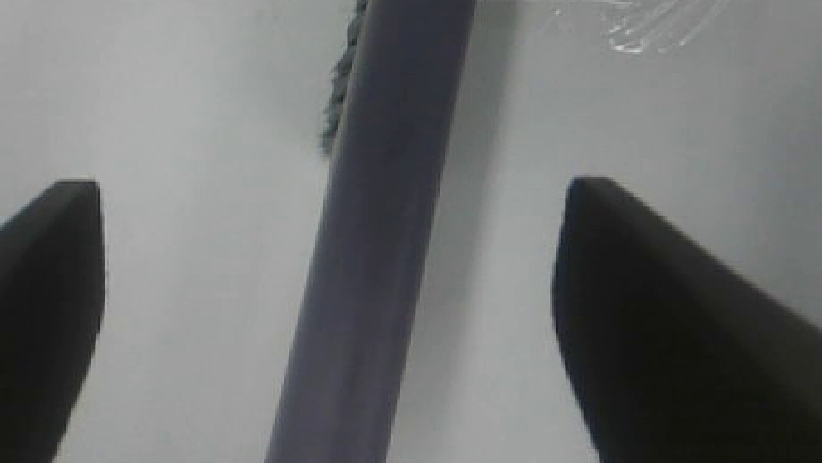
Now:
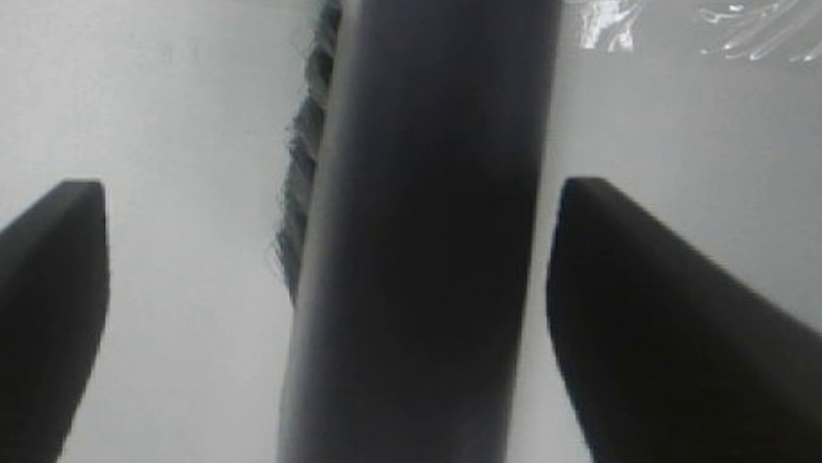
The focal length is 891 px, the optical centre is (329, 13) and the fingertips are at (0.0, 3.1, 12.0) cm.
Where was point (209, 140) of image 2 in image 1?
[281, 74]
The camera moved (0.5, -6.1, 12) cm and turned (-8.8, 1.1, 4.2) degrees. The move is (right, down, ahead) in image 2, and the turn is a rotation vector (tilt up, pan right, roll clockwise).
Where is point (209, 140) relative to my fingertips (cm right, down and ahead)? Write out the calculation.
In image 1: (281, 74)
Lens distortion: small
With the camera's turn undone = (281, 74) rotated by (8.8, -1.1, -4.2) degrees = (263, -59)
Disparity in y = -59 - 140 = -199 px
Pixels from centre = -59 - 13 = -72 px
Depth = (focal length * move down - pixels from centre * move ahead) / disparity = (891 * (-6.1) - (-72) * 12) / (-199) = (-5435.1 - (-864)) / (-199) = -4571.1 / (-199) = 23.0 cm
Right of the camera = (x - centre x) * depth / focal length = (209 - 329) * 23.0 / 891 = -3.1 cm
Down from the camera = (y - centre y) * depth / focal length = (140 - 13) * 23.0 / 891 = 3.3 cm
From the fingertips = (right, down, depth) - fingertips = (-3.1, 3.3, 23.0) - (0.0, 3.1, 12.0) = (-3.1, 0.2, 11.0) cm
Would the fingertips close on that exact spot? no
